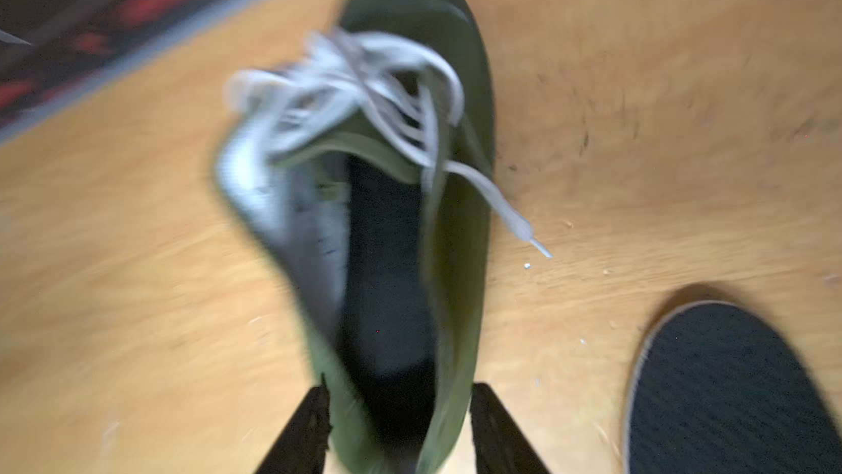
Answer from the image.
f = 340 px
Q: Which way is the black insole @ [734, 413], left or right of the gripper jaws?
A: Right
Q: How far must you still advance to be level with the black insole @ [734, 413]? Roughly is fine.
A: 3 centimetres
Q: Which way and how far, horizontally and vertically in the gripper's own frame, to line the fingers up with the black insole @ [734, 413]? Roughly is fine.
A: 15 centimetres to the right, then 5 centimetres down
